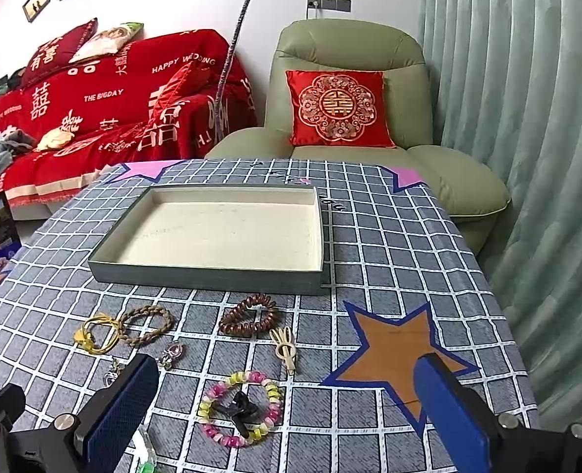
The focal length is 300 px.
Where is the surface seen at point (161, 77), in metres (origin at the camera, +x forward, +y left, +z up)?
(1.430, 0.712, 0.921)

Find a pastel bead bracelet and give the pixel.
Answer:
(242, 408)

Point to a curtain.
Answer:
(564, 132)

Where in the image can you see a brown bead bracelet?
[250, 321]

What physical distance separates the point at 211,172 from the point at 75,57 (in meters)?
1.717

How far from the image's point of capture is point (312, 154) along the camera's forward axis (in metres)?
1.041

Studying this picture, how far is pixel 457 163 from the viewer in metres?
0.893

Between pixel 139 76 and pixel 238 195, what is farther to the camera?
pixel 139 76

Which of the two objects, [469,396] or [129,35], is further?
[129,35]

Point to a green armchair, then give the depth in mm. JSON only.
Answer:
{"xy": [347, 97], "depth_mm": 1105}

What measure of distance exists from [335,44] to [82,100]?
5.003 feet

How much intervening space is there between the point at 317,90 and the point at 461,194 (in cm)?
68.1

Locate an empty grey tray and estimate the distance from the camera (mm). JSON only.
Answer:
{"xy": [204, 278], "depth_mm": 316}

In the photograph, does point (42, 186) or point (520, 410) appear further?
point (42, 186)

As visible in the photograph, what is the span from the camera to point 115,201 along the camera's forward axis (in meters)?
0.515

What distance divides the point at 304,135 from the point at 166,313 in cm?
97.1

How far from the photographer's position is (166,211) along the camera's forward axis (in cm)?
47.1

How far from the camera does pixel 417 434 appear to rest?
194mm

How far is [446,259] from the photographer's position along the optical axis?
1.280 ft

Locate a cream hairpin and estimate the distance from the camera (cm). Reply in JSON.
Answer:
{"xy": [284, 349], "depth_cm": 26.4}

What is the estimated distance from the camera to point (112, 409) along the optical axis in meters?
0.065

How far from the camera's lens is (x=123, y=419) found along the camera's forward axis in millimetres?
69

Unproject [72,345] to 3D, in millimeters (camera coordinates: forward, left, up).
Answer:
(250, 238, -111)
